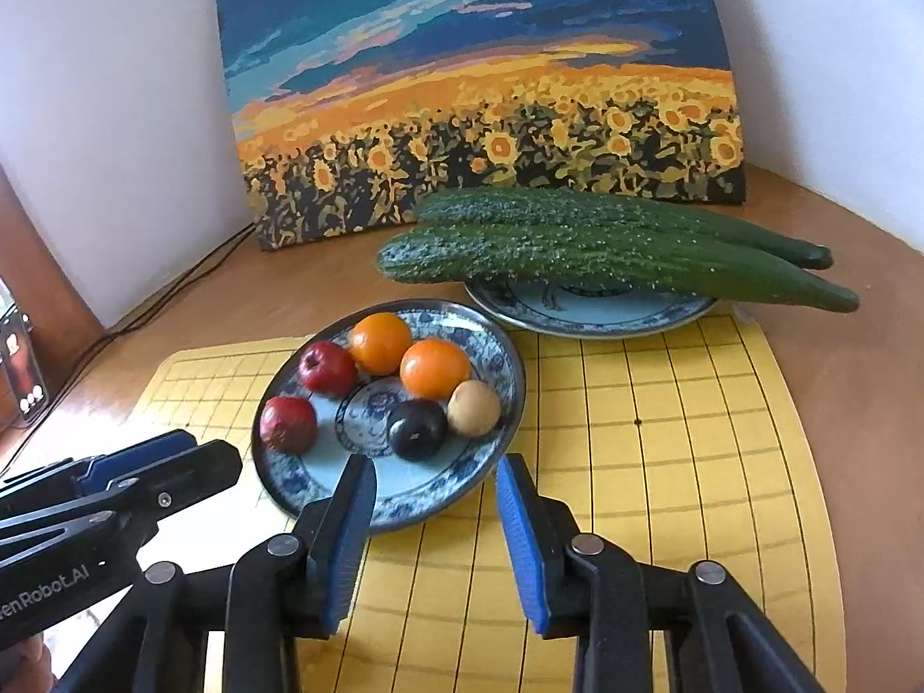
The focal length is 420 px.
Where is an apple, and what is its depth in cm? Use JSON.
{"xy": [326, 365], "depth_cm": 21.7}
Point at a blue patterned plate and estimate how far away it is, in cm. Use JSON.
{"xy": [412, 491], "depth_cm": 17.9}
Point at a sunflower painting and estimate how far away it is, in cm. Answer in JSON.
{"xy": [409, 49], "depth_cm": 29.7}
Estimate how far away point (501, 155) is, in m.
0.33
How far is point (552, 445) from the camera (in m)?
0.18
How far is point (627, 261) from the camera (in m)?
0.19
